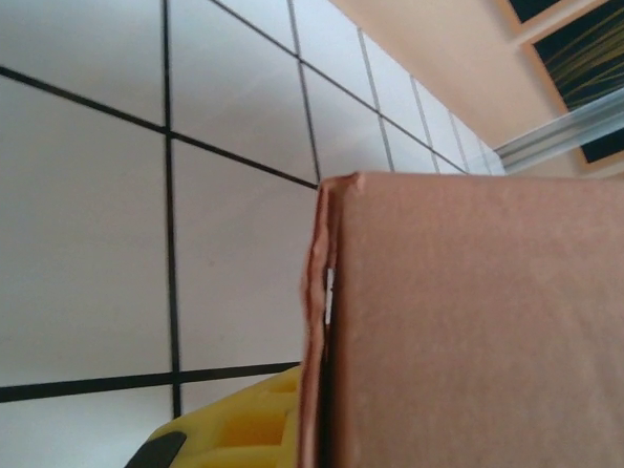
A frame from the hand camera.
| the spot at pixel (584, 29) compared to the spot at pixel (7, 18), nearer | the spot at pixel (7, 18) |
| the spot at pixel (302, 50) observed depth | 292 mm |
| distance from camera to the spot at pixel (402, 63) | 450 mm |
